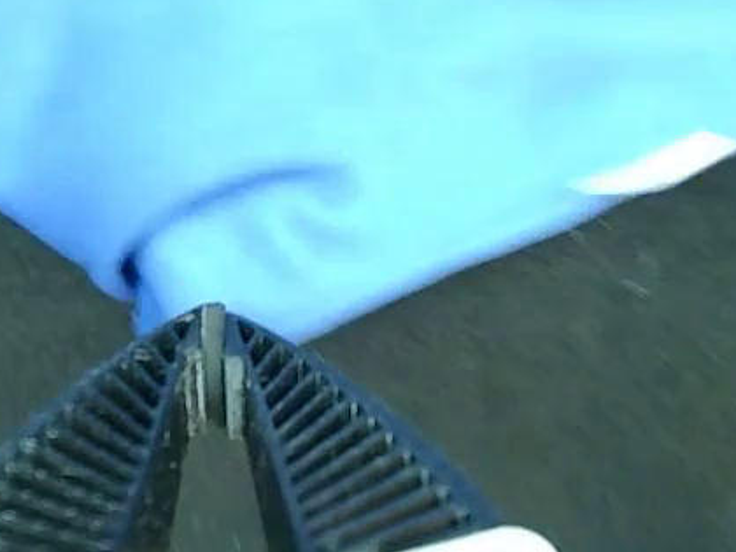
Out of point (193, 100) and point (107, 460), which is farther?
point (193, 100)

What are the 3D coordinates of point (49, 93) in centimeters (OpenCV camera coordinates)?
(-5.4, -3.1, 13.0)

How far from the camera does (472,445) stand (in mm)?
200

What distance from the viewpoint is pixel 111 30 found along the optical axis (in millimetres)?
130

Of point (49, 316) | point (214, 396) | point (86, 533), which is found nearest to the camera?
point (86, 533)

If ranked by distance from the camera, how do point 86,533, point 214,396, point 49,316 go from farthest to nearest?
point 49,316 > point 214,396 > point 86,533

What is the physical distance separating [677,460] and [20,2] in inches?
7.06

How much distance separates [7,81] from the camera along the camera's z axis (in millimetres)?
128

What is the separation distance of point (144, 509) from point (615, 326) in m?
0.126

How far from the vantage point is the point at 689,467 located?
20.8 cm

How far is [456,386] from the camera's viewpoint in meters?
0.192

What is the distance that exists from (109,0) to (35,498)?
8.3 cm

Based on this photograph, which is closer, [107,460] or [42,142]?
[107,460]

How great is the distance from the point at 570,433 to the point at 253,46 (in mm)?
121

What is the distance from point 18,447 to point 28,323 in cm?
9.5

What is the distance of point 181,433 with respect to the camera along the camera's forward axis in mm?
111

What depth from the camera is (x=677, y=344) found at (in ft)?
0.623

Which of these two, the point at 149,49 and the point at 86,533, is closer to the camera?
the point at 86,533

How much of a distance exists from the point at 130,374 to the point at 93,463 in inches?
0.79

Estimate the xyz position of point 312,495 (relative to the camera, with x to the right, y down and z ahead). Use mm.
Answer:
(-6, 25, 93)

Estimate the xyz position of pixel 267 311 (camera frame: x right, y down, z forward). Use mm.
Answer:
(-18, 6, 142)

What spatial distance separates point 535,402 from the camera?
0.641 ft

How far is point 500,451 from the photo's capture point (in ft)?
0.661
